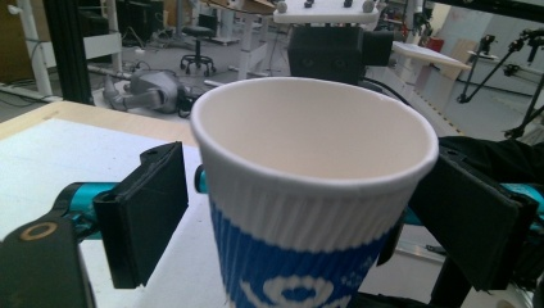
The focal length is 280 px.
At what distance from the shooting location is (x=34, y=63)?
1782 millimetres

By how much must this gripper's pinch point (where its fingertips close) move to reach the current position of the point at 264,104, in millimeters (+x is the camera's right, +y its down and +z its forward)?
(-12, -25, -13)

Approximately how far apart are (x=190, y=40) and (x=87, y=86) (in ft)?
9.621

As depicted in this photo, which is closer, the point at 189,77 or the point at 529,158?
the point at 529,158

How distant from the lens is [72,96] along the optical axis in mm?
1206

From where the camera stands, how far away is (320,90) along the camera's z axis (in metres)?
0.102

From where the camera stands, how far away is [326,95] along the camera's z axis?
0.102m

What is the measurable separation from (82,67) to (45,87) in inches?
38.71

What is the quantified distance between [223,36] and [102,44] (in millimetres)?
2127

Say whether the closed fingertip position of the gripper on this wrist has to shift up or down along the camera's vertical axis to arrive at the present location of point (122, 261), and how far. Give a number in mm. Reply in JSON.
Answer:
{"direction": "down", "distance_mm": 19}

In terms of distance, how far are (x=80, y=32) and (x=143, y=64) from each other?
6.113ft

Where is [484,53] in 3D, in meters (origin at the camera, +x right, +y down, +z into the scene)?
(1.529, -0.726, 1.990)

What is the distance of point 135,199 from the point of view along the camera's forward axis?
0.070 metres

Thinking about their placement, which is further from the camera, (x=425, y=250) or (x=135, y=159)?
(x=425, y=250)

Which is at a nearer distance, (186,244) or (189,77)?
(186,244)

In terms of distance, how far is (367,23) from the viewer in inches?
5.50

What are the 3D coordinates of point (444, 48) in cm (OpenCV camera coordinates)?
(220.6, -135.4, 353.6)

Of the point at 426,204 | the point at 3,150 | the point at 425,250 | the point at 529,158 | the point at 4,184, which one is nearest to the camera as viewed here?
the point at 426,204

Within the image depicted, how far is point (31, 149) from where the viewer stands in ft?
1.371

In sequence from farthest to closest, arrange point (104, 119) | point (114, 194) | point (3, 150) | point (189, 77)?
1. point (189, 77)
2. point (104, 119)
3. point (3, 150)
4. point (114, 194)

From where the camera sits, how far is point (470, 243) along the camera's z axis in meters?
0.072

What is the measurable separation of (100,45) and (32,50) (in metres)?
0.516

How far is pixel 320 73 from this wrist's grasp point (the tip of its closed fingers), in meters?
0.078

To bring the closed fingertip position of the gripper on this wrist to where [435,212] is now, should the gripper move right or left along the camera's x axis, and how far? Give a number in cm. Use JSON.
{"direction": "right", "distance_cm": 4.2}

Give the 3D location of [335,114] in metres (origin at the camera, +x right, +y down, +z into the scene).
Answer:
(0.023, -0.014, 0.102)

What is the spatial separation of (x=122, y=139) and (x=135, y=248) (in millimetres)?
478

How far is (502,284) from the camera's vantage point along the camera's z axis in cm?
6.7
